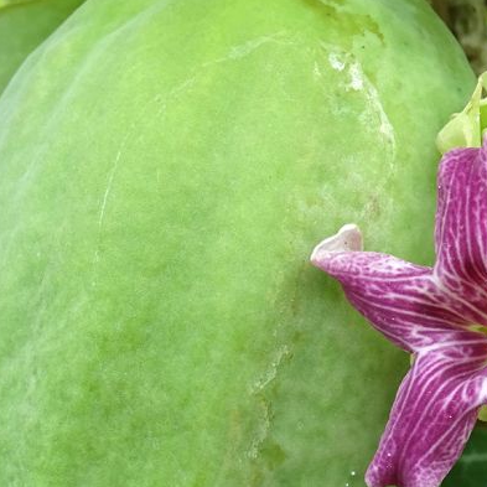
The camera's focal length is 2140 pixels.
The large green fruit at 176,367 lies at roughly 10.6in from the camera.
